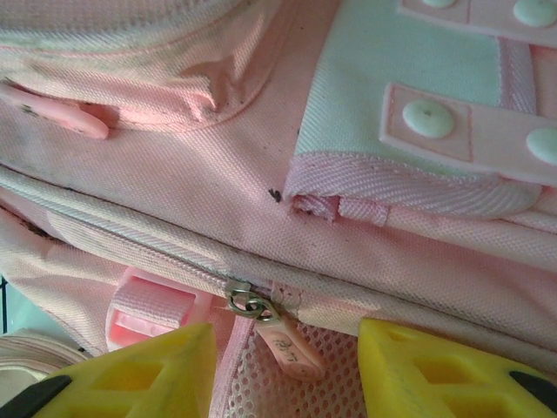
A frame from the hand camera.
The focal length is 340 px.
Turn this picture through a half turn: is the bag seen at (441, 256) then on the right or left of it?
left
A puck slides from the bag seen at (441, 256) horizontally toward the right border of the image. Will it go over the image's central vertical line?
no
